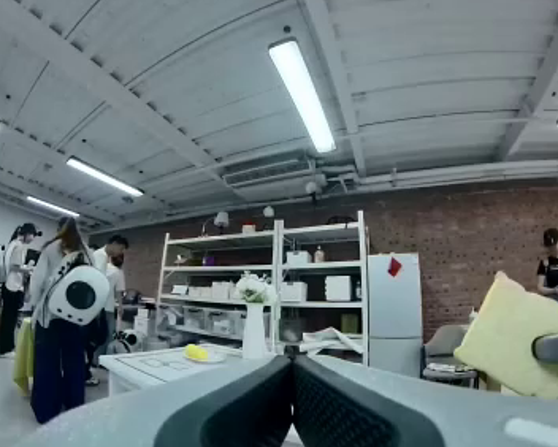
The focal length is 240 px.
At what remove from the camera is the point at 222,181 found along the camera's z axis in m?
3.570

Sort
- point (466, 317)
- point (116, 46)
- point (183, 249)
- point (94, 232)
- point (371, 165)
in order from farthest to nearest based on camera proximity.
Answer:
1. point (94, 232)
2. point (183, 249)
3. point (371, 165)
4. point (466, 317)
5. point (116, 46)

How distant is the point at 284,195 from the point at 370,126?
167.1cm

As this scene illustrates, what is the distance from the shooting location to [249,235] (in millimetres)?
3157

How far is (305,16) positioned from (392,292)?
256.9 centimetres

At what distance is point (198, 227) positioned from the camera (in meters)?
4.563

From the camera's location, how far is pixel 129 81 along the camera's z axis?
80.55 inches

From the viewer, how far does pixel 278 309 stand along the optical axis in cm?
262.7

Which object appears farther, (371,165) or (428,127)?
(371,165)

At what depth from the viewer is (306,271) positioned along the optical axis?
2.954m

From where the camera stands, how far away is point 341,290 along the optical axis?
2.427 meters

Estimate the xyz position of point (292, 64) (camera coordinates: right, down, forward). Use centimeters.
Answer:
(8.4, -111.6, 151.9)

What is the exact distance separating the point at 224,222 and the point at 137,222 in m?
3.303

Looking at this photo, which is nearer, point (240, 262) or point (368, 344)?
point (368, 344)

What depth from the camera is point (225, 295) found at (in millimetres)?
2948

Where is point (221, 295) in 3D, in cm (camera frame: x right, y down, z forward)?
(-75.6, 92.9, 298.5)

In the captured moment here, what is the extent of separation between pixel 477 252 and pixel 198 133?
12.717ft

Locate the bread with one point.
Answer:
[512, 335]
